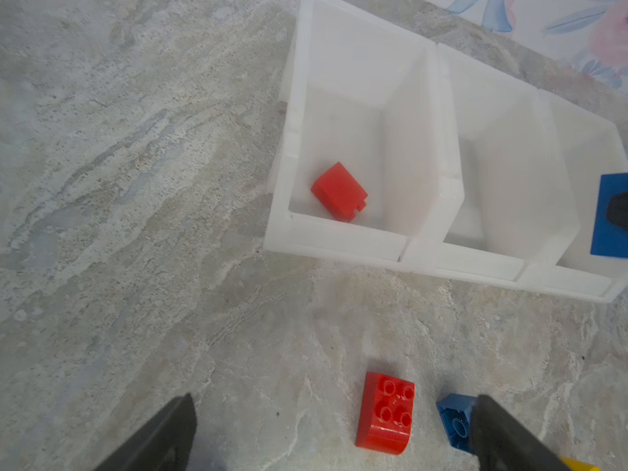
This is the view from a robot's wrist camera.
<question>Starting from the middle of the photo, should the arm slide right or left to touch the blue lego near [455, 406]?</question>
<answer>Right.</answer>
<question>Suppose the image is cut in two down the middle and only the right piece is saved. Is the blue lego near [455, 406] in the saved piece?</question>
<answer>Yes.</answer>
